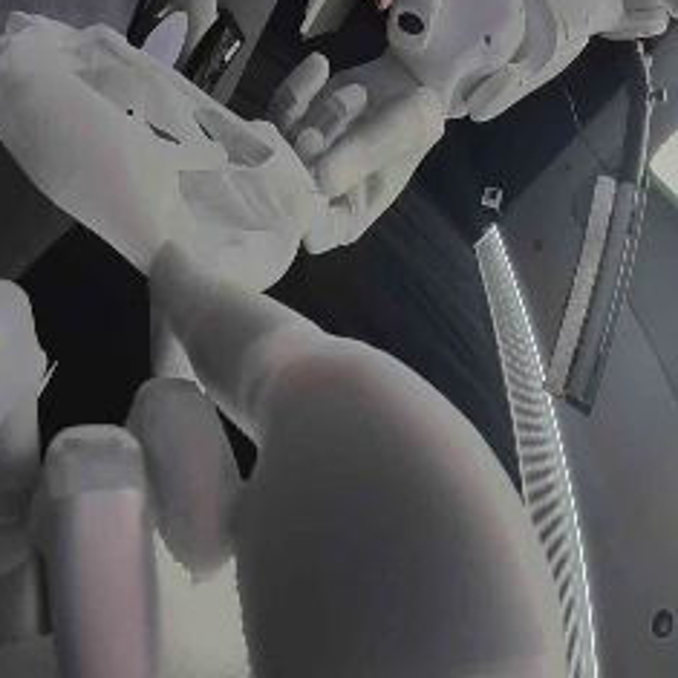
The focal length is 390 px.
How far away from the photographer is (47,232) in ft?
0.963

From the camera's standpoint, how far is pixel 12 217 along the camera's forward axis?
0.740 feet

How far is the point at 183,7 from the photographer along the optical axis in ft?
1.046

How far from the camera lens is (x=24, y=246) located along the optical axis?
0.262 meters

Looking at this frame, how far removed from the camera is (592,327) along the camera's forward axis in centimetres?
67.5

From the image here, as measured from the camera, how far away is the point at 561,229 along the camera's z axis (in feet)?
7.786

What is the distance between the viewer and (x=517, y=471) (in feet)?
5.549
